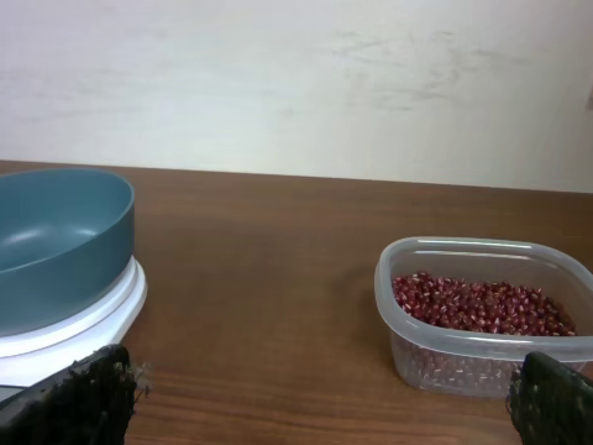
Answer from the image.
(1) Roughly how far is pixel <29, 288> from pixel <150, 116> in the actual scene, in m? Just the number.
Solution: 0.415
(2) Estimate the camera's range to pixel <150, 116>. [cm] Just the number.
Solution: 62.1
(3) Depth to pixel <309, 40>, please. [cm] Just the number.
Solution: 53.5
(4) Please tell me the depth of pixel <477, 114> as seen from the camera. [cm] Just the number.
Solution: 55.2
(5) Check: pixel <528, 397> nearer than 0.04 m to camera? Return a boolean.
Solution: false
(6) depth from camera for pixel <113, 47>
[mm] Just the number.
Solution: 577
